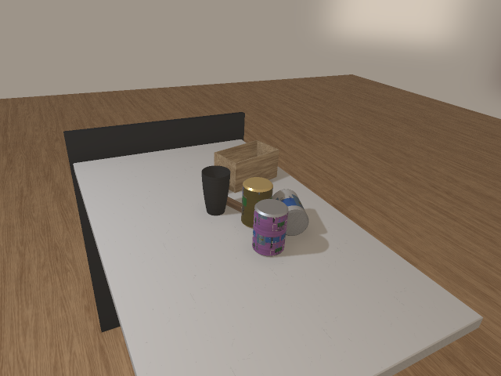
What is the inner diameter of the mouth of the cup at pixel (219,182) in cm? 7
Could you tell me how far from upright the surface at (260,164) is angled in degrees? 0
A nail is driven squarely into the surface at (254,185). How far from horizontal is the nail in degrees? 89
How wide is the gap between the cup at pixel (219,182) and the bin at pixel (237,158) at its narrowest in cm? 8
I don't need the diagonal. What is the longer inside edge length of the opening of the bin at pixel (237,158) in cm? 17
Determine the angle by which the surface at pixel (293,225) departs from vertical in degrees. 0
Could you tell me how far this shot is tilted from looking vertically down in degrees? 62
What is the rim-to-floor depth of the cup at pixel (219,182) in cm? 11
